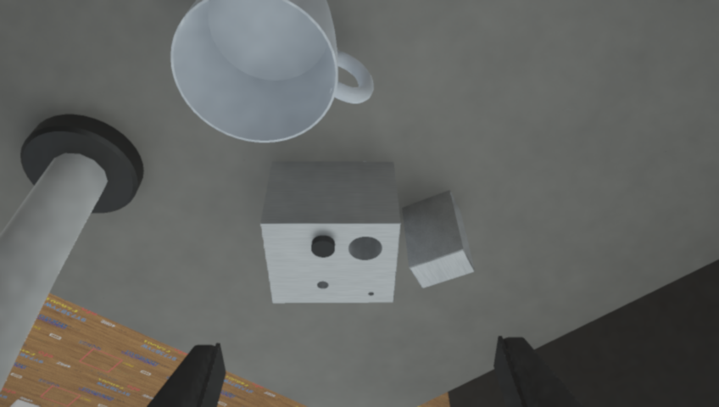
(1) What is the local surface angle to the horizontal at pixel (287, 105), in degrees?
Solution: 86 deg.
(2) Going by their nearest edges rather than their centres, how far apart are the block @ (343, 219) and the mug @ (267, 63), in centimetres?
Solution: 7.3 cm.
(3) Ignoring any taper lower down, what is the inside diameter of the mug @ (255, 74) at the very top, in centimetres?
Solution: 9.4 cm.
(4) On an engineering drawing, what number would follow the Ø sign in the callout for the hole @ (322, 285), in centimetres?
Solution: 1.0 cm.
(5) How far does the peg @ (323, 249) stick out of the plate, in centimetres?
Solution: 0.6 cm.
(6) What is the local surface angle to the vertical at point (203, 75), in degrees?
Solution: 4 deg.
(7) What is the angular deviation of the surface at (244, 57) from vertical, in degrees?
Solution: 90 deg.
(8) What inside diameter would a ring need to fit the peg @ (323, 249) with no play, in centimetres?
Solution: 1.8 cm.
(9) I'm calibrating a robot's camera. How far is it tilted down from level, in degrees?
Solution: 49 deg.
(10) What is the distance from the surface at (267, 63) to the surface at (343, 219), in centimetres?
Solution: 12.7 cm.
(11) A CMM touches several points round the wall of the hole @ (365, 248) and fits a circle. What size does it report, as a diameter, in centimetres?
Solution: 2.7 cm.
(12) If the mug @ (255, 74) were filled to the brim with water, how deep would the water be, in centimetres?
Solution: 7.2 cm.
